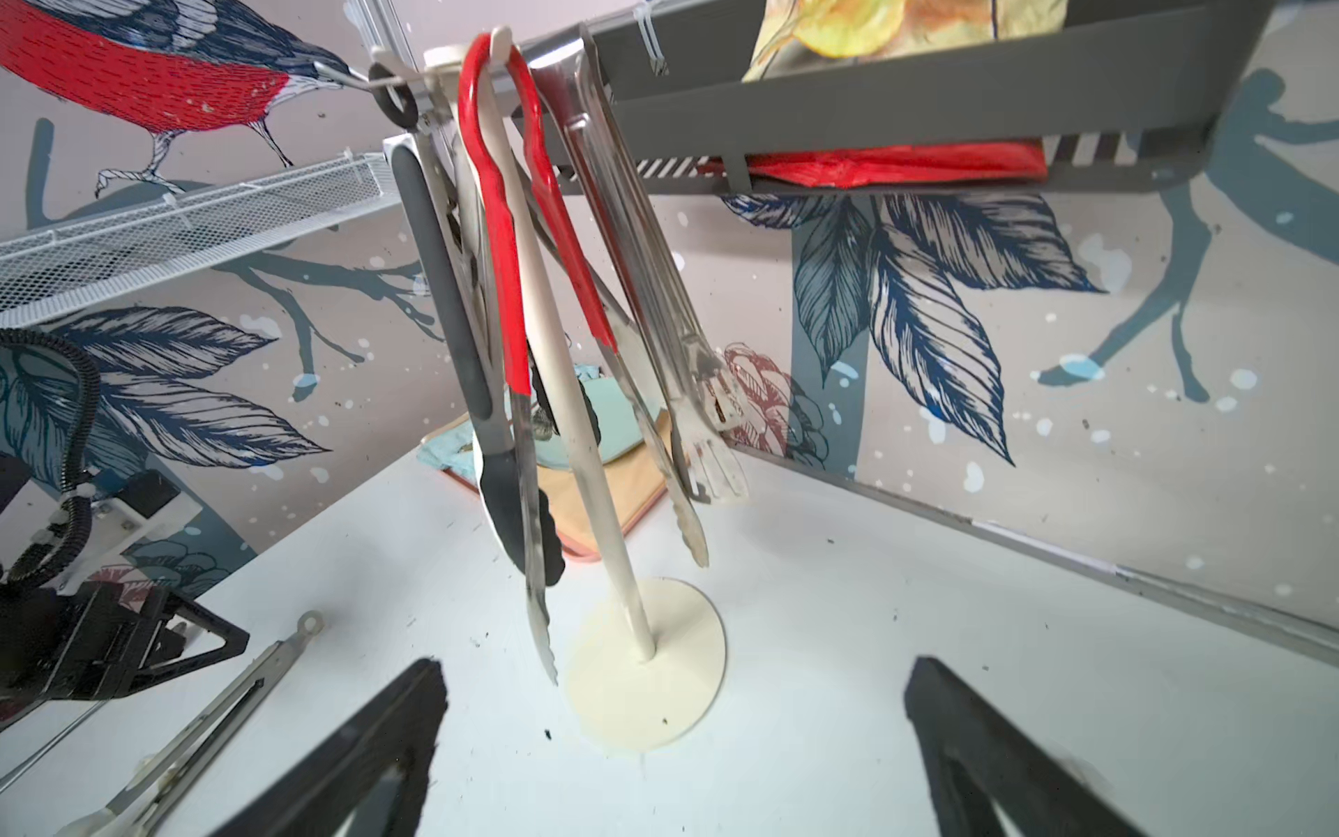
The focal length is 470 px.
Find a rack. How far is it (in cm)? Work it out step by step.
Location: (127, 263)
Edge pixels: (178, 195), (201, 268)
Size in pixels = √((201 − 178)² + (268 − 195)²) = 77 px
Actual size ≈ 8.5 cm
Depth = focal length × actual size / size in pixels = 470 × 8.5 / 77 = 51.9 cm
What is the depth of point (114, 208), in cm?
47.9
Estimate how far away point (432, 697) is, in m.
0.093
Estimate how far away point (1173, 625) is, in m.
0.355
